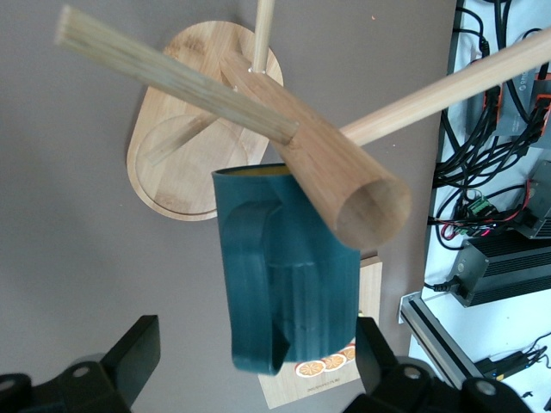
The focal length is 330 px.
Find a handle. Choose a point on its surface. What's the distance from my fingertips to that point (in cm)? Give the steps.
Where the fingertips would meet: at (257, 336), depth ≈ 16.4 cm
Handle: at (259, 344), depth ≈ 14.2 cm
Ahead = object depth - fingertip depth = 14.2 - 16.4 = -2.2 cm
Right of the fingertips ≈ 0.2 cm
Down from the fingertips ≈ -0.5 cm
Straight-line distance = √(ahead² + right² + down²) = √((-2.2)² + 0.2² + (-0.5)²) = 2.3 cm
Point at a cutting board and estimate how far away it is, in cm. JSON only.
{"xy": [175, 187], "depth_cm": 37.3}
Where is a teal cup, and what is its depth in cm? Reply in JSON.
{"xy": [291, 275], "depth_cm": 14.3}
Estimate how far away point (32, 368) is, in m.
0.470
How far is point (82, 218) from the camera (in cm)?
37.4
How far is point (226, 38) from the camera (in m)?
0.309
